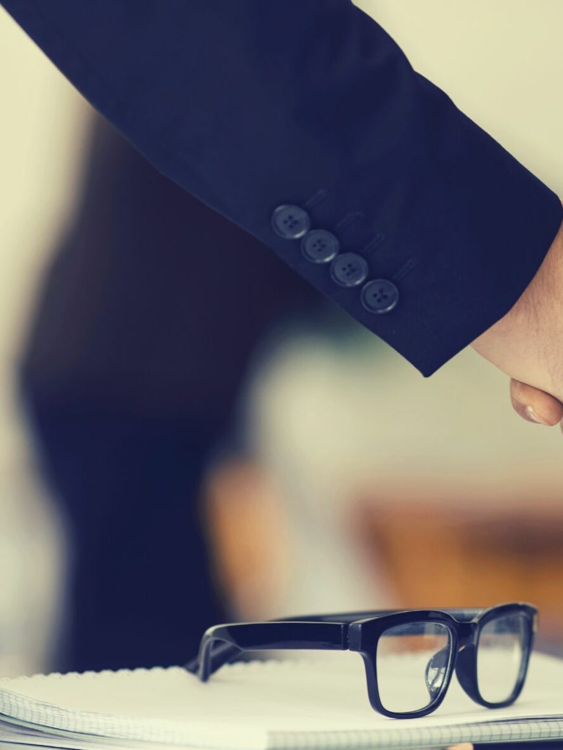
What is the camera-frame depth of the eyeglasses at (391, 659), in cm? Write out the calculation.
Edges: (195, 674), (529, 656)
Real size across the line of sight ≈ 12.8 cm
Size in pixels = √((529 − 195)² + (674 − 656)²) = 334 px
Focal length ≈ 3040 px
Depth = focal length × real size / size in pixels = 3040 × 12.8 / 334 = 116.5 cm
